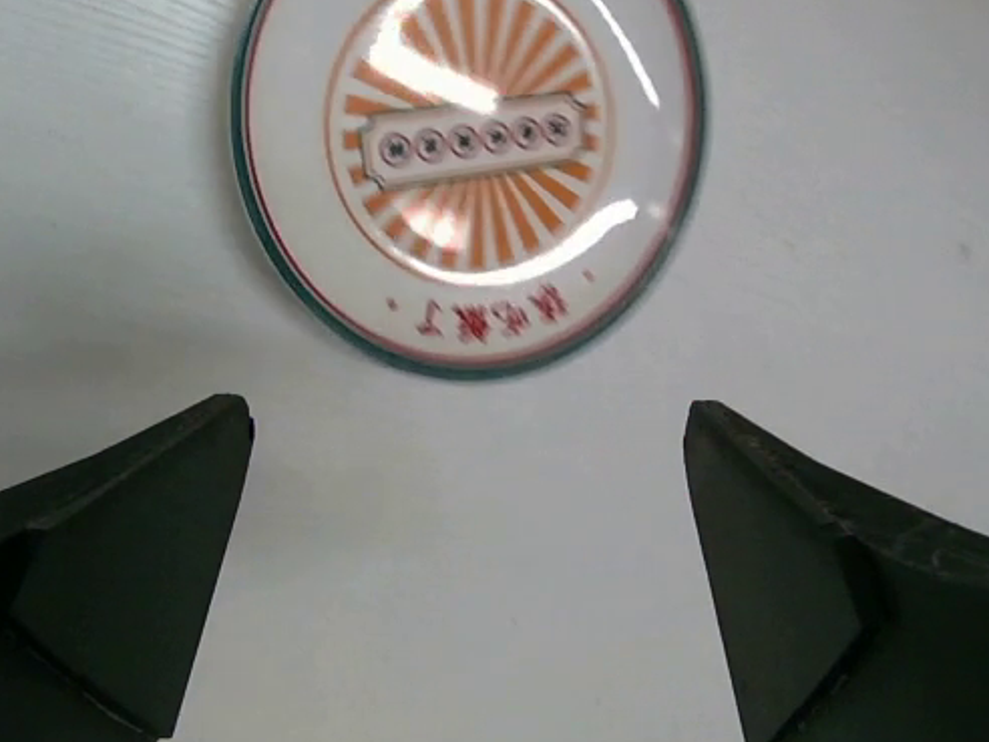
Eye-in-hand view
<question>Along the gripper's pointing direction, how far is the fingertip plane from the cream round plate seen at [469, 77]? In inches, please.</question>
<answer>6.6 in</answer>
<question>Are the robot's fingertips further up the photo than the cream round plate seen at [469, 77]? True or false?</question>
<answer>False</answer>
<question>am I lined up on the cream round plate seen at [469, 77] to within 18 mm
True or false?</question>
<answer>False</answer>
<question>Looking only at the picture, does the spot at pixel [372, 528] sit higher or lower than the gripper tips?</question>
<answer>Lower</answer>
